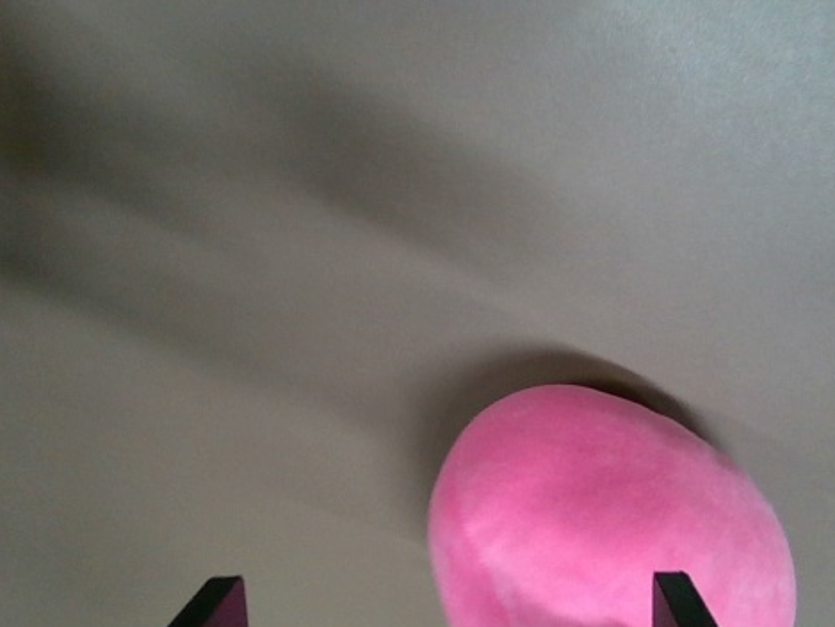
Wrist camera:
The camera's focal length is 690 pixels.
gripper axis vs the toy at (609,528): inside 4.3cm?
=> no
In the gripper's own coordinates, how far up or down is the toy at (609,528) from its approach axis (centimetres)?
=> down 2.4
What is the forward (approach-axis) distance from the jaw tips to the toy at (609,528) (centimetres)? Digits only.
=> 9.2
